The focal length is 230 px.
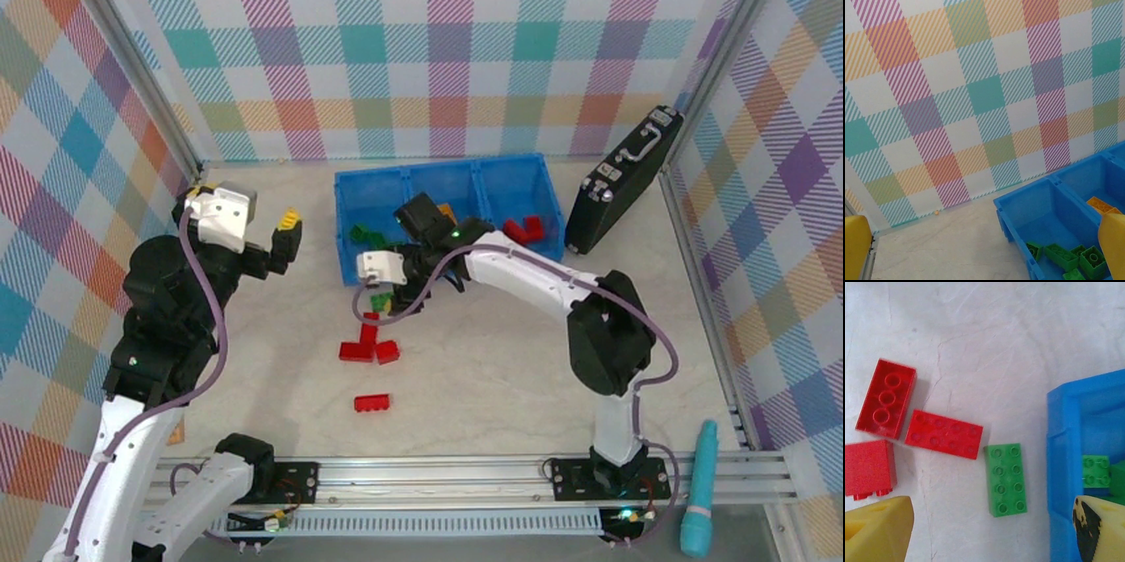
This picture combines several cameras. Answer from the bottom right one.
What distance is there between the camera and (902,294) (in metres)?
0.234

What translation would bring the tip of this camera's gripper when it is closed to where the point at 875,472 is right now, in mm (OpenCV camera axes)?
(-86, 3, 82)

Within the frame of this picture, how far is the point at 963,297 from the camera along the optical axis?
9.76 inches

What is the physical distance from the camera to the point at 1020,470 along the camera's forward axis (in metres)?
0.207

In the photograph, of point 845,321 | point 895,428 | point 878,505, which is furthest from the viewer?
point 845,321

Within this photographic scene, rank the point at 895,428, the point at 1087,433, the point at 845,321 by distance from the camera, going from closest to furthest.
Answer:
the point at 895,428 → the point at 845,321 → the point at 1087,433

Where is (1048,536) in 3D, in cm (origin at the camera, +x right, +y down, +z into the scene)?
(6.3, 11.4, 22.4)

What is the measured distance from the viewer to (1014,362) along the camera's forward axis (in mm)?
247

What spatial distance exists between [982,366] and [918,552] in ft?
0.603

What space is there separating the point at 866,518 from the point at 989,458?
0.140 metres

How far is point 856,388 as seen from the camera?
21.0 centimetres

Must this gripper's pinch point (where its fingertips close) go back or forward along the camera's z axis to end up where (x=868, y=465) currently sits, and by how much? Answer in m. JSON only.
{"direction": "forward", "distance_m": 0.081}

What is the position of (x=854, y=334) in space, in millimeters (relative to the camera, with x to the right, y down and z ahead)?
(-124, -82, 218)

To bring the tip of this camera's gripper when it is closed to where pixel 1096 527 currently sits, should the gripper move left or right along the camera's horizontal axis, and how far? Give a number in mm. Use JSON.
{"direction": "right", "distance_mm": 33}

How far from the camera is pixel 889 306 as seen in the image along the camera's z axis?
22.9 centimetres

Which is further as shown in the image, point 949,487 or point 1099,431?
point 1099,431

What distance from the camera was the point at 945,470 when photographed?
214 mm

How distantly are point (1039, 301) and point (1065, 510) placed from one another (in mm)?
230

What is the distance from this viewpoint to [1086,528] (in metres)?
0.082

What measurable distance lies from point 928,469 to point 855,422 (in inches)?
3.05

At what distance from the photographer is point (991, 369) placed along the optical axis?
0.789 feet

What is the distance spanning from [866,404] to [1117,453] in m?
0.259

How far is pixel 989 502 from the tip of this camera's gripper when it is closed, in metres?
0.128

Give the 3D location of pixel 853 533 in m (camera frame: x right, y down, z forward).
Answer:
(-0.041, 0.035, 0.072)

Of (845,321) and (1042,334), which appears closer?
(845,321)

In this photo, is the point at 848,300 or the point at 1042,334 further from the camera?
the point at 1042,334

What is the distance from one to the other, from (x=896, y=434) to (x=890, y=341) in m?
0.096
